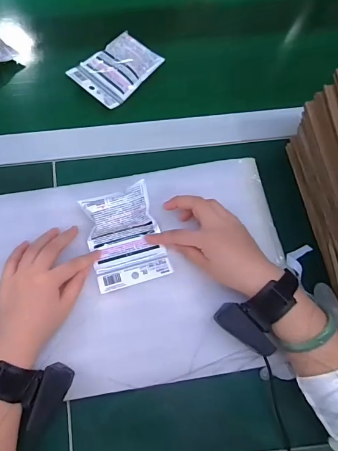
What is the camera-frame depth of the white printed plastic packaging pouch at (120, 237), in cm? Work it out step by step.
Edge pixels: (109, 194), (137, 284)
Real size across the view ~ 12.2 cm
Apparent size = sqrt((137 - 109)**2 + (284 - 194)**2) = 94 px
Focal length ~ 350 px
Depth = focal length * real size / apparent size = 350 * 12.2 / 94 = 45.4 cm
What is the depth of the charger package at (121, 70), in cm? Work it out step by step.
Edge pixels: (89, 93), (140, 42)
Real size across the view ~ 11.6 cm
Apparent size = sqrt((140 - 89)**2 + (93 - 42)**2) = 72 px
Depth = focal length * real size / apparent size = 350 * 11.6 / 72 = 56.4 cm
